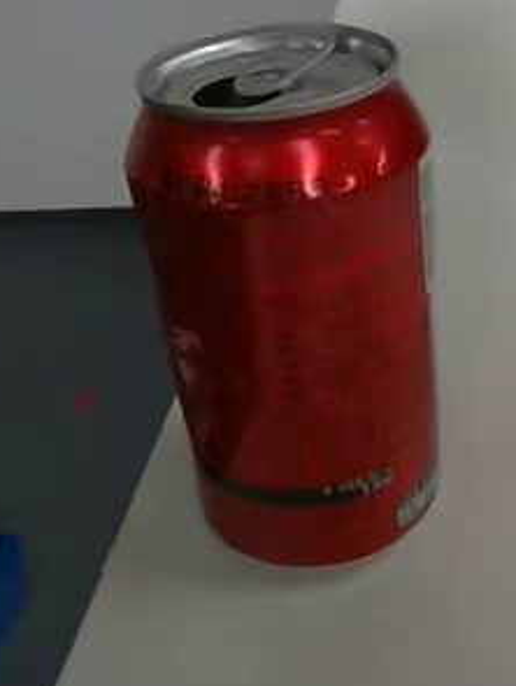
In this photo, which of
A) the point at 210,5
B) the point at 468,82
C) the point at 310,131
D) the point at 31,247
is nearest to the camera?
the point at 310,131

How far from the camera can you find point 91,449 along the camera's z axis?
162.1 cm

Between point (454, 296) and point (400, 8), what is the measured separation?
389 mm

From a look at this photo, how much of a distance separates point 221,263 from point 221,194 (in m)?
0.015

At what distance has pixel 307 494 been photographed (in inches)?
8.74

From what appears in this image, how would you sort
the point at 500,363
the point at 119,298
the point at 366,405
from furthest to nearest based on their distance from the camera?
the point at 119,298, the point at 500,363, the point at 366,405

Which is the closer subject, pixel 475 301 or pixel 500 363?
pixel 500 363

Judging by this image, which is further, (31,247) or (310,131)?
(31,247)

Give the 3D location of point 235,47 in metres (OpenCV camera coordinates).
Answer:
(-0.005, -0.068, 0.209)

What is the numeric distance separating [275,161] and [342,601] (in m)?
0.116

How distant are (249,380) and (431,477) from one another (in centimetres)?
6.7

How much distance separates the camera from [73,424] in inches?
66.36

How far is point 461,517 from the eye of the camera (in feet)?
0.818

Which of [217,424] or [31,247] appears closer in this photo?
[217,424]

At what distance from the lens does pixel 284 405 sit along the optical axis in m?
0.207

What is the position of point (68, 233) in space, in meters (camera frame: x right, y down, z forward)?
(-0.450, -0.266, 2.249)

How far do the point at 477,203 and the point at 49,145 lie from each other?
185.9 cm

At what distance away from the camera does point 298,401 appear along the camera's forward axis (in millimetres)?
205

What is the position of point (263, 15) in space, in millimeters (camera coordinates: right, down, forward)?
(12, -659, 1805)

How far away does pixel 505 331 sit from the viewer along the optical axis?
12.39 inches

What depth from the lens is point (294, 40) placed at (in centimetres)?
20.8

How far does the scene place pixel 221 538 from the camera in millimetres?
249

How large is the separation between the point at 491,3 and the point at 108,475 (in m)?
1.119
